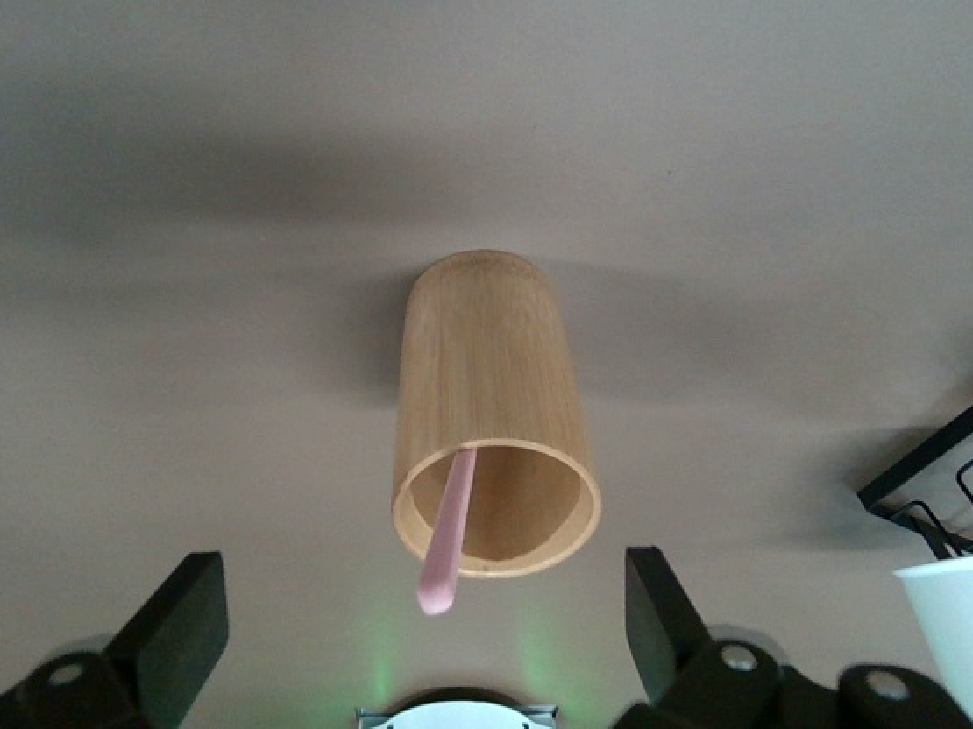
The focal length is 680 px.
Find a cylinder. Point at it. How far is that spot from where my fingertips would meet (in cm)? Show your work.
Where the fingertips would meet: pixel (429, 558), depth ≈ 16.4 cm
Cylinder: pixel (488, 374), depth ≈ 26.6 cm
Ahead = object depth − fingertip depth = 26.6 − 16.4 = 10.2 cm
Right of the fingertips ≈ 1.6 cm
Down from the fingertips ≈ -3.5 cm
Total distance = √(ahead² + right² + down²) = √(10.2² + 1.6² + (-3.5)²) = 10.9 cm
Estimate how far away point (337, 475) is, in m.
0.425
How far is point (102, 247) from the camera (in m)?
0.323
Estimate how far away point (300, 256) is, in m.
0.330
